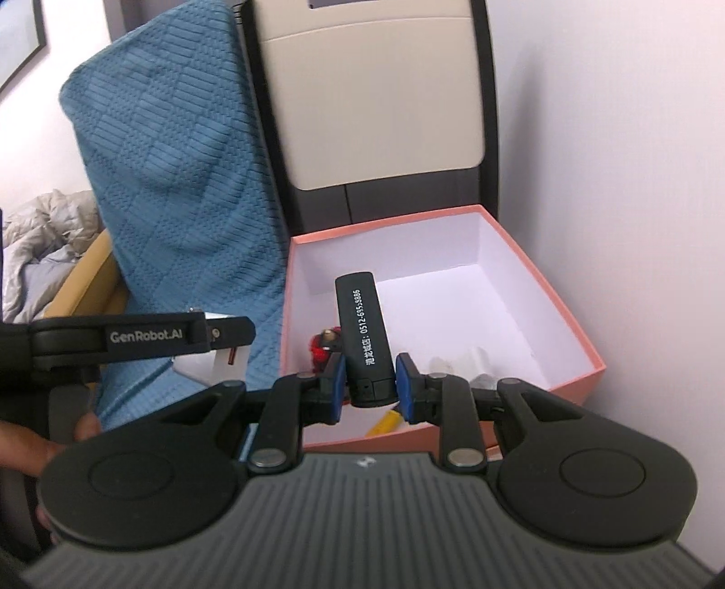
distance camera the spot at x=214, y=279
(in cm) 54.1 centimeters
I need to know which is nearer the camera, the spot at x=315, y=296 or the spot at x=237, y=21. The spot at x=237, y=21
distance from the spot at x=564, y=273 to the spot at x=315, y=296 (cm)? 42.0 centimeters
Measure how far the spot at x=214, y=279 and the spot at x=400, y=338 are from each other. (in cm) 33.5 centimeters
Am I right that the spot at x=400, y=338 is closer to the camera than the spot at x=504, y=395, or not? No
